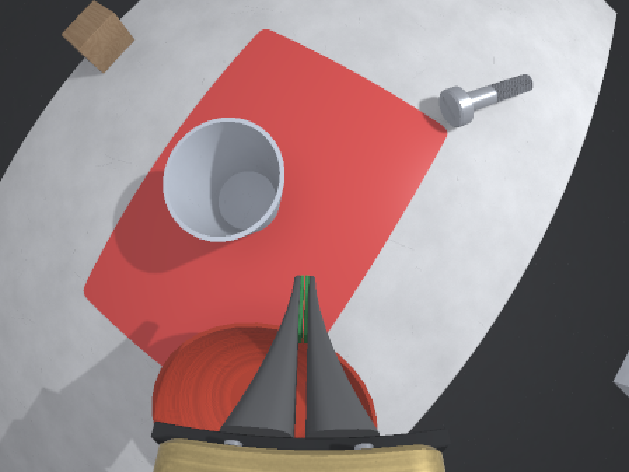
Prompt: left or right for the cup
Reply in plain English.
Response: Left, as far as I can tell.

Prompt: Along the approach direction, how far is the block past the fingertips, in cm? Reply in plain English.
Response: About 22.3 centimetres.

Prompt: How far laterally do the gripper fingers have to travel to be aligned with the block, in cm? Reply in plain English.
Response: Roughly 23.0 centimetres to the left for the block.

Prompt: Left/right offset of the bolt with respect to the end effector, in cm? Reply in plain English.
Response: 13.5 centimetres to the right, roughly.

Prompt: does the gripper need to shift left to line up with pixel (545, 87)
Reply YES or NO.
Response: NO.

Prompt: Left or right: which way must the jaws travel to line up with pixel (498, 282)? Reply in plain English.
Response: I'd say right.

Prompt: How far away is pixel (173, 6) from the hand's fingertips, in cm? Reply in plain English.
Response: About 37.8 centimetres from pixel (173, 6).

